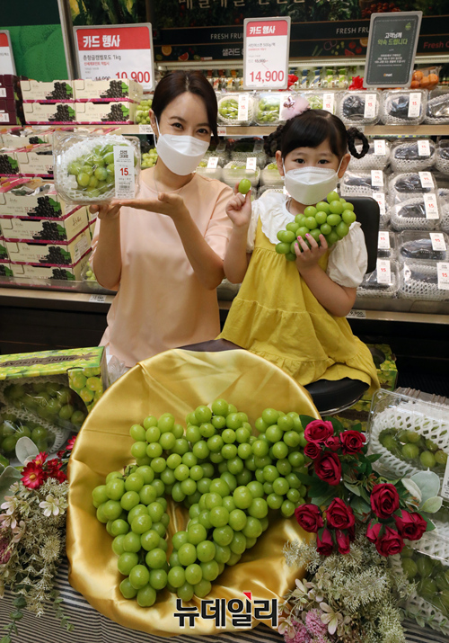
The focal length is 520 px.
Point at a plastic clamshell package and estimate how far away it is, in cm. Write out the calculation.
Pixel: (94, 160)
Edge pixels: (55, 178), (139, 149)
Apparent size = √((139 - 55)² + (178 - 149)²) = 89 px
True size ≈ 17.6 cm
Depth = focal length × true size / apparent size = 520 × 17.6 / 89 = 102.8 cm
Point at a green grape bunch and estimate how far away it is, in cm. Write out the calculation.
Pixel: (209, 495)
Edge pixels: (118, 565), (297, 414)
Apparent size = √((297 - 118)² + (565 - 414)²) = 234 px
True size ≈ 34.5 cm
Depth = focal length × true size / apparent size = 520 × 34.5 / 234 = 76.7 cm
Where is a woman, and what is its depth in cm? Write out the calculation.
Pixel: (167, 233)
Edge pixels: (145, 357), (191, 71)
Apparent size = √((191 - 145)² + (357 - 71)²) = 290 px
True size ≈ 72.4 cm
Depth = focal length × true size / apparent size = 520 × 72.4 / 290 = 129.8 cm
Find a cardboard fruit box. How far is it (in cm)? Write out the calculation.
Pixel: (49, 250)
Edge pixels: (8, 254), (90, 246)
Apparent size = √((90 - 8)² + (254 - 246)²) = 82 px
True size ≈ 29.7 cm
Depth = focal length × true size / apparent size = 520 × 29.7 / 82 = 188.3 cm
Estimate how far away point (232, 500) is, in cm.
74.2
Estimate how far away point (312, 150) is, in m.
1.064
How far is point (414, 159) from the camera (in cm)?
201.8
